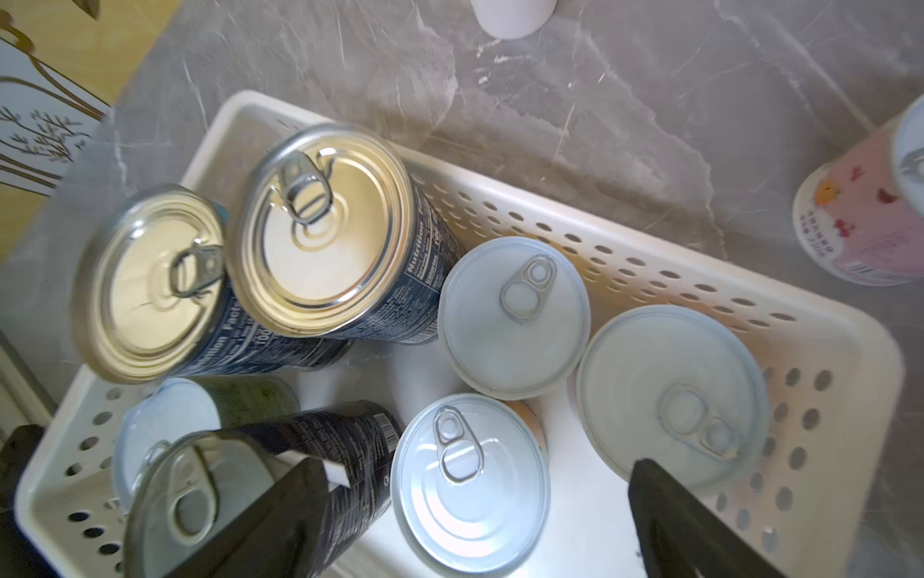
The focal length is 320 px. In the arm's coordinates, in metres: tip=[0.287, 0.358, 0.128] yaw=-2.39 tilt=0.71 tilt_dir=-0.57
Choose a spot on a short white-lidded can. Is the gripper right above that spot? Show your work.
Short white-lidded can: at (469, 480)
Where the gripper would land: (499, 437)
Gap right in the picture ≈ -0.014 m
Gap up in the picture ≈ -0.018 m
Picture right, in the arm's axes = (cos(yaw), sin(yaw)) = (cos(-2.39), sin(-2.39)) = (-0.731, -0.683)
Picture up, in the arm's axes = (-sin(yaw), cos(yaw)) = (0.683, -0.731)
Move = gap right × picture right + gap up × picture up = -0.014 × (-0.731, -0.683) + (-0.018) × (0.683, -0.731) = (-0.002, 0.023) m
Target = tip + move = (0.287, 0.358) + (-0.002, 0.023) = (0.285, 0.381) m
Length of the move = √((-0.002)² + 0.023²) = 0.023 m
Lined up (within 0.02 m)? 0.023 ≥ 0.02, so no
